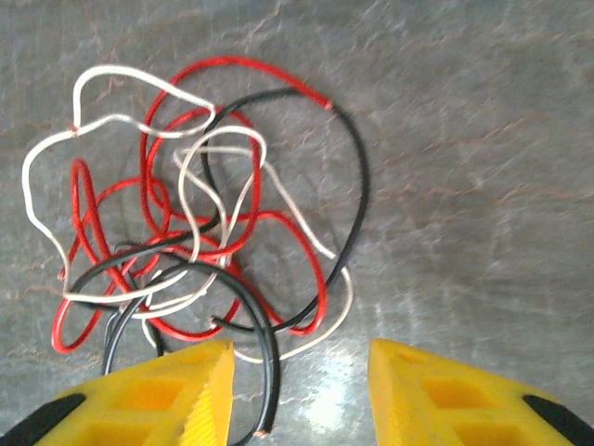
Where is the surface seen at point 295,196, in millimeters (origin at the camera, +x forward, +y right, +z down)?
(164, -2, -11)

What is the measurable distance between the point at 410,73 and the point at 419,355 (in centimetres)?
11.2

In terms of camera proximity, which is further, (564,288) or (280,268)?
(280,268)

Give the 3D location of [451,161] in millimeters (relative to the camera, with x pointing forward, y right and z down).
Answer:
(140, 58, -23)

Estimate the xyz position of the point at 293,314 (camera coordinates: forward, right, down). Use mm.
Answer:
(164, -3, 43)

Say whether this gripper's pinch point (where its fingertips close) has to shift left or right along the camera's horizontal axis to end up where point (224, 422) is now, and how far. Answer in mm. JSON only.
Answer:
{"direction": "left", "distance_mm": 18}

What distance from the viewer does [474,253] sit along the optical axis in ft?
0.451

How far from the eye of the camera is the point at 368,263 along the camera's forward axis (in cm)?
15.2

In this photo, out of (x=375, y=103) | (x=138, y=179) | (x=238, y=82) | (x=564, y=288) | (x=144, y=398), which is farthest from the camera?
(x=138, y=179)

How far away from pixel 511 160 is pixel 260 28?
124 mm

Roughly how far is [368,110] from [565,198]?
79 mm

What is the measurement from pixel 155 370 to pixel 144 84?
0.170 metres

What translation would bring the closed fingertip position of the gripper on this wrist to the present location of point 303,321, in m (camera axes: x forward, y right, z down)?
(0.069, 0.001, 0.010)

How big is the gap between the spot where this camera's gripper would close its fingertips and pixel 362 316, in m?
0.065

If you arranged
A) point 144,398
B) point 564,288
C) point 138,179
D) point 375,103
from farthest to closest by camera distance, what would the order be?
1. point 138,179
2. point 375,103
3. point 564,288
4. point 144,398

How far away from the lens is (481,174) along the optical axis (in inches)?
5.37

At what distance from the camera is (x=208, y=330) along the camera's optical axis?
0.174m

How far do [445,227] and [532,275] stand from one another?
3.4 centimetres

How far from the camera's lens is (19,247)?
0.768 feet

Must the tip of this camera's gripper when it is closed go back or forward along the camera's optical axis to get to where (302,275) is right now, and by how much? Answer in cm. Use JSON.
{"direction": "forward", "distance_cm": 6.9}

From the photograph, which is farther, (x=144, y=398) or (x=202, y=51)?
(x=202, y=51)

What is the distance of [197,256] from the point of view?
5.69 inches

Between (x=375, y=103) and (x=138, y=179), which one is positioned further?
(x=138, y=179)

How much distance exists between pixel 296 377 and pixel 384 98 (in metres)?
0.128

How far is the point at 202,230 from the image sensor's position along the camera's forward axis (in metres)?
0.150

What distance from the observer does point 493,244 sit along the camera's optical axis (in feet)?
0.444

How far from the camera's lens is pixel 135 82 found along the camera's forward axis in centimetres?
19.7
